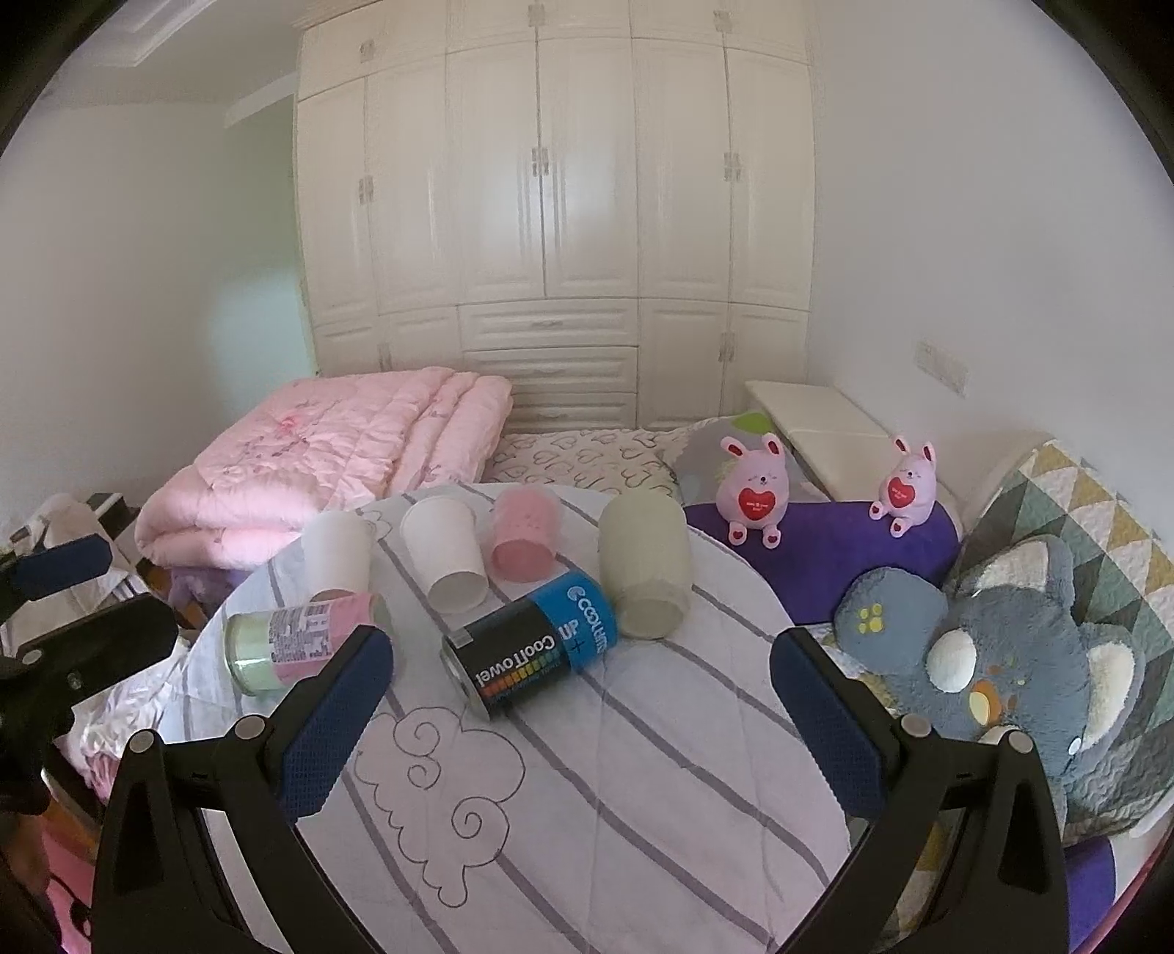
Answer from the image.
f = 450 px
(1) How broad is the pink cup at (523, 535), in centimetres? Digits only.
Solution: 5.9
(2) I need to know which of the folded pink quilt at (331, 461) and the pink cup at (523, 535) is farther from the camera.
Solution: folded pink quilt
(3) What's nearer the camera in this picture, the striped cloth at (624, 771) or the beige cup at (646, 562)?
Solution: striped cloth
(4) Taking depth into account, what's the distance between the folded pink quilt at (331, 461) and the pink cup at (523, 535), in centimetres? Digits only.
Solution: 81.9
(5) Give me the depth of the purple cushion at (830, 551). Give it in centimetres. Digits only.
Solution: 65.8
